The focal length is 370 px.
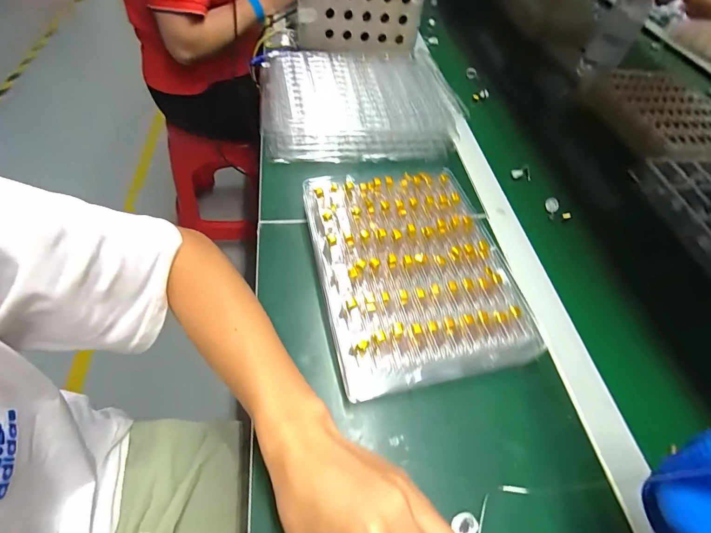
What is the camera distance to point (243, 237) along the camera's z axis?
126.7 cm

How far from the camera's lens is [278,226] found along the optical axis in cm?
45.9

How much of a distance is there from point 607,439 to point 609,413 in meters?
0.033

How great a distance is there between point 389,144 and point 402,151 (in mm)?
22

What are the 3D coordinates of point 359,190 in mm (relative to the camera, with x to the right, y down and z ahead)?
(5, -93, 462)

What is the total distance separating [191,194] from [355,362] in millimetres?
1064

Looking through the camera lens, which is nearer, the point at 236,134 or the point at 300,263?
the point at 300,263

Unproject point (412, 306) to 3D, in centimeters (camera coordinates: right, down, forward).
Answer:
(5.6, 3.9, 36.8)

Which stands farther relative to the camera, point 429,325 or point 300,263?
point 300,263

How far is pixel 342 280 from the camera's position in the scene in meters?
0.372

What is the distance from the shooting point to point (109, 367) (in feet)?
1.708

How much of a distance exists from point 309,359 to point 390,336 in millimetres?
79

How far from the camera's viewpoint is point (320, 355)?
35.6cm

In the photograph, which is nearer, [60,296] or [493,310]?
[60,296]

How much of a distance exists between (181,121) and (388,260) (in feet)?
3.037

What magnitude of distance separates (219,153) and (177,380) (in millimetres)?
743

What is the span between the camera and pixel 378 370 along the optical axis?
13.15 inches

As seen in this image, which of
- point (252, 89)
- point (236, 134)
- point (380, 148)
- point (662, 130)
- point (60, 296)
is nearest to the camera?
point (60, 296)

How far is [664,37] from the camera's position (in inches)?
39.49

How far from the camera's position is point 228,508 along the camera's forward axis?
41.2 centimetres

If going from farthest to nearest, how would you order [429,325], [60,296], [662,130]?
[662,130] > [429,325] > [60,296]

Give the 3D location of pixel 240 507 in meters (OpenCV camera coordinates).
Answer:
(-0.126, 0.264, 0.411)

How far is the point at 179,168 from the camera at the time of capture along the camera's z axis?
1141 mm
